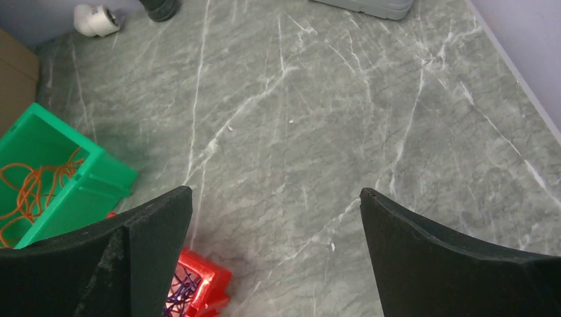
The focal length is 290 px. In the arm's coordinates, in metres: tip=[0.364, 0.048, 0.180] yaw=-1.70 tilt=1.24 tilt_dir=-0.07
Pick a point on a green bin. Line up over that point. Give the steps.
Green bin: pixel (40, 142)
Spot straight below the gripper: (308, 230)
Error right in the image ~ -0.308 m
Error up in the image ~ 0.099 m
Image right, in the arm's axes = (cos(yaw), sin(yaw)) = (cos(-1.70), sin(-1.70)) = (-0.129, -0.992)
Image up, in the arm's axes = (-sin(yaw), cos(yaw)) = (0.992, -0.129)
Move = error right * image right + error up * image up = -0.308 * (-0.129, -0.992) + 0.099 * (0.992, -0.129) = (0.138, 0.293) m
Target = tip + move = (0.364, 0.048) + (0.138, 0.293) = (0.502, 0.341) m
Length of the move = sqrt(0.138**2 + 0.293**2) = 0.324 m
Lined up before moving (within 0.02 m)? 0.324 >= 0.02, so no
